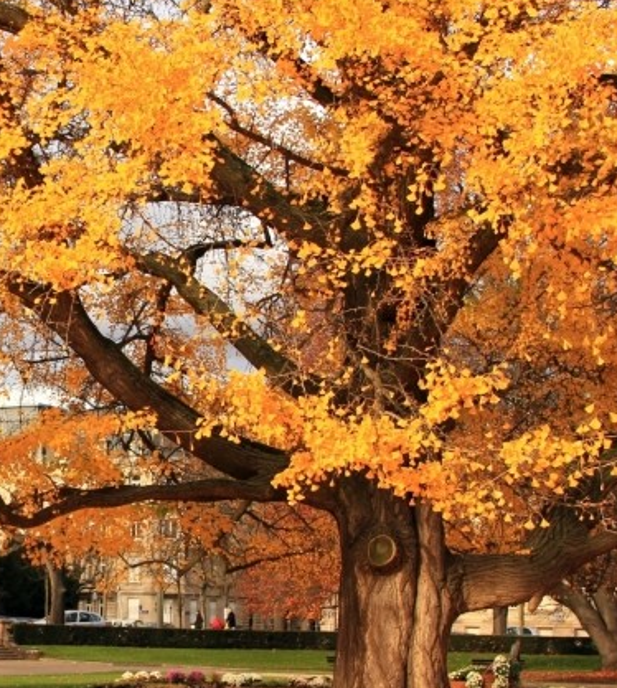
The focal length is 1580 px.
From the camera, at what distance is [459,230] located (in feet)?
53.0

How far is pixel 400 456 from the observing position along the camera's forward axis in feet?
44.7

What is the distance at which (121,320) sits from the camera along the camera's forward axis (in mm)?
21004

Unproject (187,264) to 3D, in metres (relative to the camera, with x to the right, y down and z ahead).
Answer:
(-1.34, -0.88, 17.70)

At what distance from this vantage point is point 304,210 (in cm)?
1707

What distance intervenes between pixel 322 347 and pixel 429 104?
4.97 metres

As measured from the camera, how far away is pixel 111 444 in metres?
20.5

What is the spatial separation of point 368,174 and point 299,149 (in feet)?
12.3

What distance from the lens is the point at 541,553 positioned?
17015mm

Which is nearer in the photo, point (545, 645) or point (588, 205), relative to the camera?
point (588, 205)

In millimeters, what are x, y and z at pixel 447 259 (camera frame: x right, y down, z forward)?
(1394, -840, 15849)

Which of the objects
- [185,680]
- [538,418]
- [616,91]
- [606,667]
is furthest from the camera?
[606,667]

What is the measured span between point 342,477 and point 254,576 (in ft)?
136

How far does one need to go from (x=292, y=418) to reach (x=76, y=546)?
8.59 meters

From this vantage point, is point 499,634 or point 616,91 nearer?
point 616,91

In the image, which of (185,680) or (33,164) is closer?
(33,164)

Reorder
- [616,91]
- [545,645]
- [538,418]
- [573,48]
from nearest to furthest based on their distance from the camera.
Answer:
1. [573,48]
2. [616,91]
3. [538,418]
4. [545,645]

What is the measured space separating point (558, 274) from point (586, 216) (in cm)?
180

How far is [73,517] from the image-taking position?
2163 cm

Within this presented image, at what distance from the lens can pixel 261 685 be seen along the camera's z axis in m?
31.8

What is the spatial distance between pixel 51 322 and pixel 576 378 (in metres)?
6.90

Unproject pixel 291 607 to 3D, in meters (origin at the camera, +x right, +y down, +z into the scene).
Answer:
(-0.59, 8.88, 53.03)

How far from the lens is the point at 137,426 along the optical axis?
1648cm
